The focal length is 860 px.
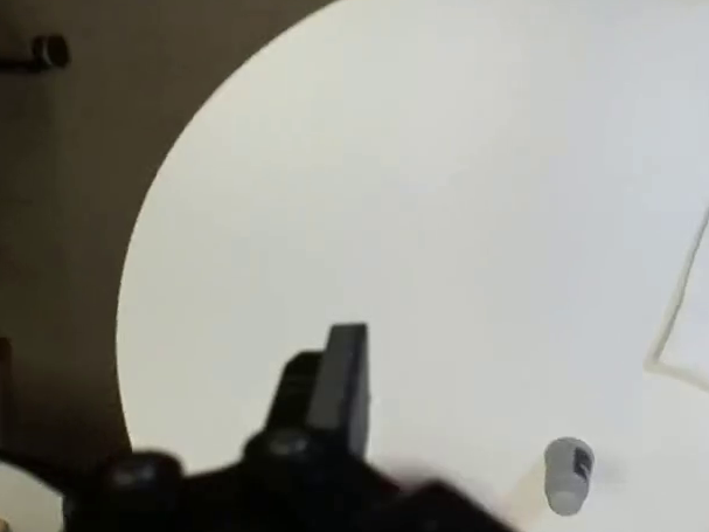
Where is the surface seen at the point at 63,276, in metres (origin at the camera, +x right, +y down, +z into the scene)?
(-0.631, 0.023, 1.948)

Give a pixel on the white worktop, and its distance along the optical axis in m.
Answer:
(438,177), 0.755 m

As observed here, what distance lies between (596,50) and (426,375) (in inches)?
13.47

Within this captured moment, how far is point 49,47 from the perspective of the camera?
67.79 inches

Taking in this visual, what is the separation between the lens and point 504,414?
2.673ft

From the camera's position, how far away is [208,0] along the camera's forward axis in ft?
5.24

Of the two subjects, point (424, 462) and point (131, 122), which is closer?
point (424, 462)

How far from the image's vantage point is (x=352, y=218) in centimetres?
79.6

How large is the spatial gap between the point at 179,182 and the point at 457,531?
0.78 m

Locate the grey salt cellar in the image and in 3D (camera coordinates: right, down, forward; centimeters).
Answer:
(569, 474), at (19.4, 18.8, 75.9)

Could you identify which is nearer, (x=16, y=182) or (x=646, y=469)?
(x=646, y=469)

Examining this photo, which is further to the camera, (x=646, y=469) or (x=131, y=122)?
(x=131, y=122)

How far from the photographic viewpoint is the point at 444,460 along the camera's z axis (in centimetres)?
85.5

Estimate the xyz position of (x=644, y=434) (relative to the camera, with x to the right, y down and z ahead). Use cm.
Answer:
(26.9, 15.6, 77.4)

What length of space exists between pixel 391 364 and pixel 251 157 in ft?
0.78

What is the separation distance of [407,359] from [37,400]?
152.0cm

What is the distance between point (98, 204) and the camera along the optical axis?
184.5cm

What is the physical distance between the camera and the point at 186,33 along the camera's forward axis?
1.64 m

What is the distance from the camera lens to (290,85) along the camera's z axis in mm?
772
